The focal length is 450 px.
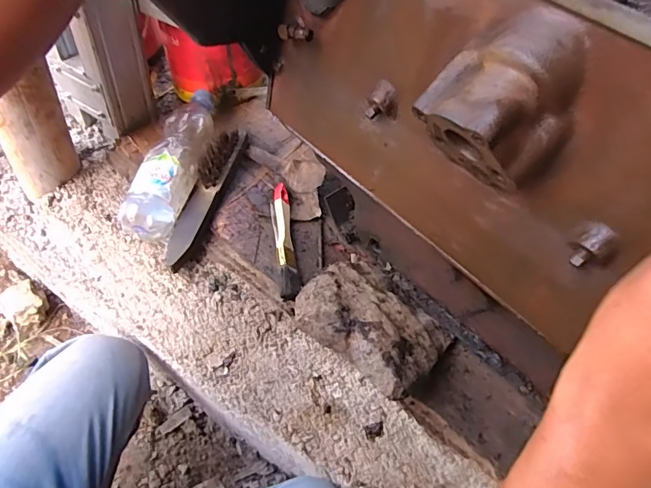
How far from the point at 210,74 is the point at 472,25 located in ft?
1.475

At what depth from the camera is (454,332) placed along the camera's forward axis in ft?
1.692

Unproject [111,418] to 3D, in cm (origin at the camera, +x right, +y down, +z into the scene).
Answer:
(-27.0, 22.1, 55.2)

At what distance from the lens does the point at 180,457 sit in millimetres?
782

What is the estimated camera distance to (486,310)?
0.459 meters

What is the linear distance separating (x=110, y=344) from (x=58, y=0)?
0.502 metres

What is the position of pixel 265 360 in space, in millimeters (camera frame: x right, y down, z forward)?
(-73, 140, 537)

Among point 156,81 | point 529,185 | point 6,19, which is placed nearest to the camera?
point 6,19

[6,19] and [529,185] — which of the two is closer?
[6,19]

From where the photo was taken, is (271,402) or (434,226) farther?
(271,402)

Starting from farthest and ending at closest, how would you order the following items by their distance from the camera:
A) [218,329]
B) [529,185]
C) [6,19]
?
[218,329]
[529,185]
[6,19]

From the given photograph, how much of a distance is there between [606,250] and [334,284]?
240 mm

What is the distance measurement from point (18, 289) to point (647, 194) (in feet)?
3.043

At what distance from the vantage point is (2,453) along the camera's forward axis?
475 mm

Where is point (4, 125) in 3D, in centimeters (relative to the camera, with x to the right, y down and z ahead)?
(-36.4, -13.5, 48.4)

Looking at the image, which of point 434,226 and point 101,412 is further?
point 101,412

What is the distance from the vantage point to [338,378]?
0.520m

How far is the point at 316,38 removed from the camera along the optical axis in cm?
41.8

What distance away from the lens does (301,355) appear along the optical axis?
0.526 metres

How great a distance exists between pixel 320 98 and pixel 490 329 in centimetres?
28.7

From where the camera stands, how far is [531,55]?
280mm

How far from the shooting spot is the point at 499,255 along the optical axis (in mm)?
381

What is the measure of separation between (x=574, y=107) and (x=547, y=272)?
122mm
